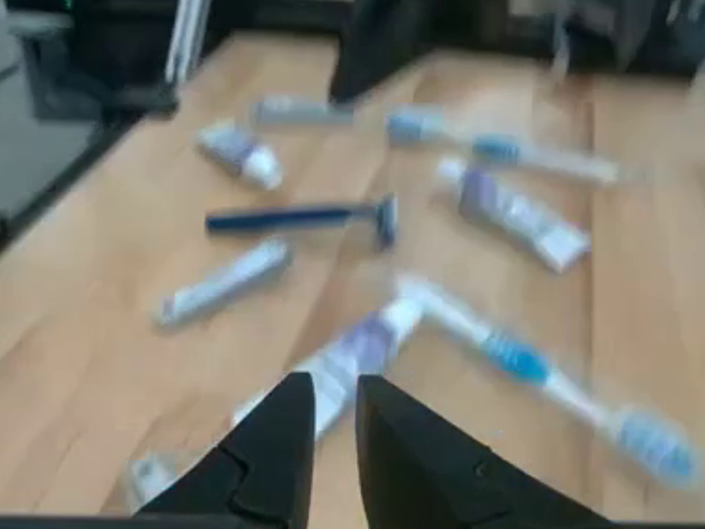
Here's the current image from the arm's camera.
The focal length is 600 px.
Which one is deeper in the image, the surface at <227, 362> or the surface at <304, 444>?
surface at <227, 362>
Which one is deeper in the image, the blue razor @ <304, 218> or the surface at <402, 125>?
surface at <402, 125>
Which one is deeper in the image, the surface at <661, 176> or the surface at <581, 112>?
surface at <581, 112>
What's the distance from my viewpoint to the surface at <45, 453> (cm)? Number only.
24.7
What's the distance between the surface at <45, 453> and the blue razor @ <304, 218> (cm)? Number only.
19.5
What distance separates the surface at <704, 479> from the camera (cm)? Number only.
25.4
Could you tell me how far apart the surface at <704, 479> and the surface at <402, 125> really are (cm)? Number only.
29.2
